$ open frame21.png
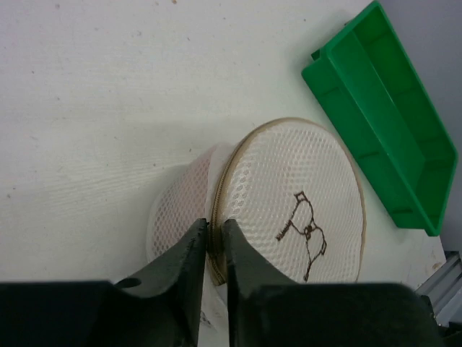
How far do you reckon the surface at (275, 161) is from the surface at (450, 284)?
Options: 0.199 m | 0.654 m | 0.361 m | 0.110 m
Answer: 0.654 m
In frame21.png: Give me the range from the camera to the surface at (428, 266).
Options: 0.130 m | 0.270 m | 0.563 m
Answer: 0.563 m
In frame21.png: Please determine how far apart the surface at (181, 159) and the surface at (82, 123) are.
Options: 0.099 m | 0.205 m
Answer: 0.099 m
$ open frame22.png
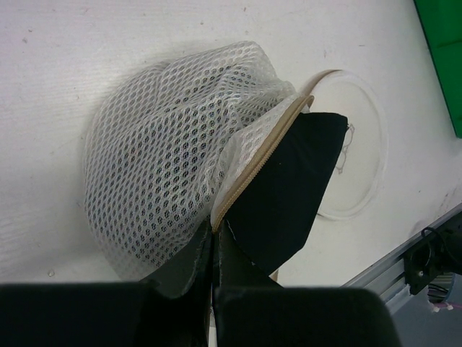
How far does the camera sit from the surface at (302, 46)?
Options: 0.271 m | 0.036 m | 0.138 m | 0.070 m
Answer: 0.271 m
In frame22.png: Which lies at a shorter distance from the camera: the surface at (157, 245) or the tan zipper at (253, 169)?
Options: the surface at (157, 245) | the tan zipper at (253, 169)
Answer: the tan zipper at (253, 169)
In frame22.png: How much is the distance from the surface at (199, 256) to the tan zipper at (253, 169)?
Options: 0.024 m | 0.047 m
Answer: 0.047 m
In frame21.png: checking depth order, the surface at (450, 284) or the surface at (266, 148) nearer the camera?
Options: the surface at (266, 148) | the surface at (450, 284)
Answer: the surface at (266, 148)
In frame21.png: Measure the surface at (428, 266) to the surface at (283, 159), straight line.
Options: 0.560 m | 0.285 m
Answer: 0.560 m
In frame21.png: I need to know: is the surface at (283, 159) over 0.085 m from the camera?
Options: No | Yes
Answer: Yes
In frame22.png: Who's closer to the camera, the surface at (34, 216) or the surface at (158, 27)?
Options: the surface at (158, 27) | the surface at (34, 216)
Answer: the surface at (34, 216)
